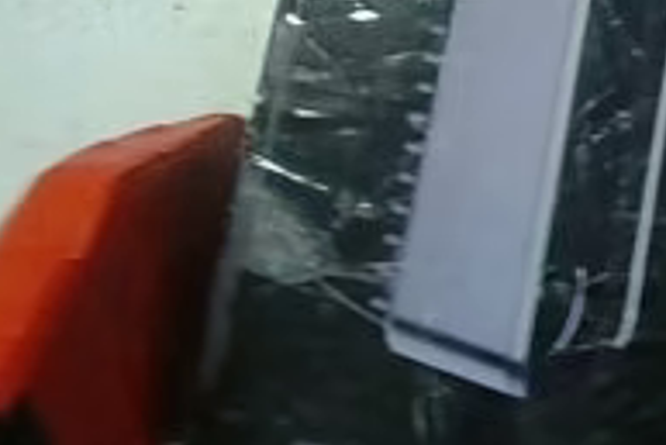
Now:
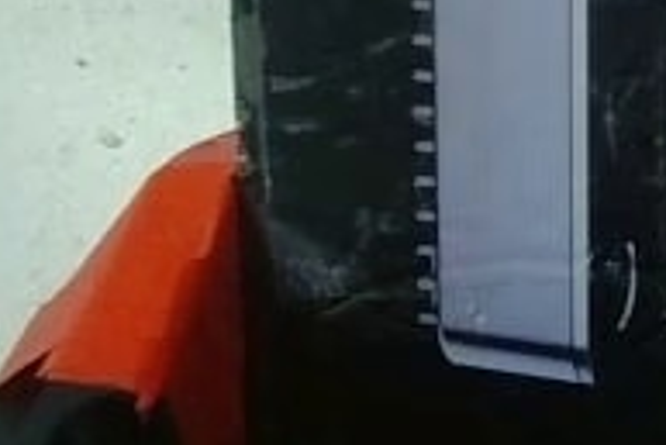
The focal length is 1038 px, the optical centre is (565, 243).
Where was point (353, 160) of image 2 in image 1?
moved
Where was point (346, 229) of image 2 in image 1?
moved
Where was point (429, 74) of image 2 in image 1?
moved
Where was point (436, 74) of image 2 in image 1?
moved
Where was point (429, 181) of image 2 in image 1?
moved
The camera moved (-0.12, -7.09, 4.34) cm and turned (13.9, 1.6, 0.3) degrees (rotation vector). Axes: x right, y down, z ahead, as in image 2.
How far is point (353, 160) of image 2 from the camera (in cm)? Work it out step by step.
In image 1: it moved, so can't triangulate
Depth by eye: about 9.8 cm
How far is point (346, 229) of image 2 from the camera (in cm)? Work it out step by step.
In image 1: it moved, so can't triangulate
Depth by eye: about 9.9 cm
